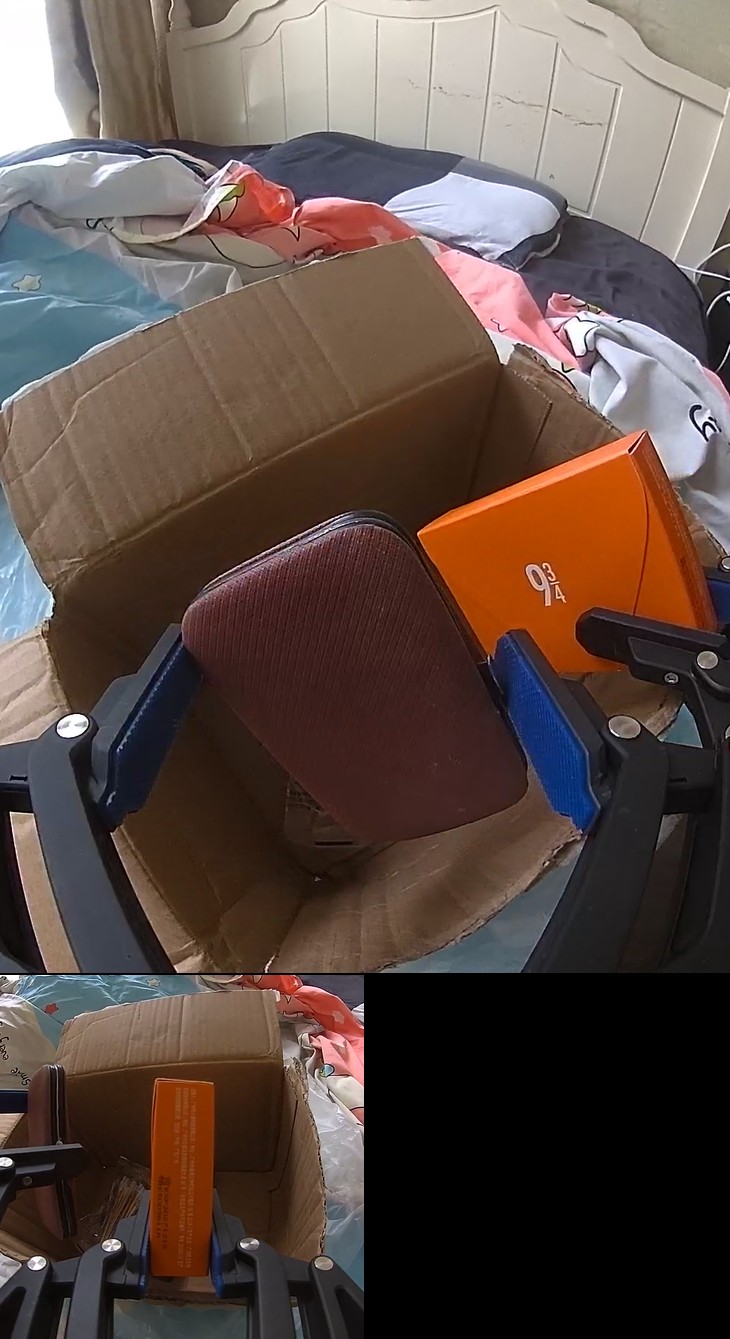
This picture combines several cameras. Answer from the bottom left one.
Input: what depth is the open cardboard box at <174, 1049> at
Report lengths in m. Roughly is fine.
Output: 0.20m
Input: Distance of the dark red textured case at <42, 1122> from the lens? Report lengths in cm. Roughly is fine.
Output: 12cm
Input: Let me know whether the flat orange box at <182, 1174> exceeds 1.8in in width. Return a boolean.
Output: false
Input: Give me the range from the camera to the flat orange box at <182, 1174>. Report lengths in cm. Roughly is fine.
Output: 9cm
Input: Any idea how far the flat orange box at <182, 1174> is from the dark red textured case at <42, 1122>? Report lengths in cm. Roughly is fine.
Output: 9cm
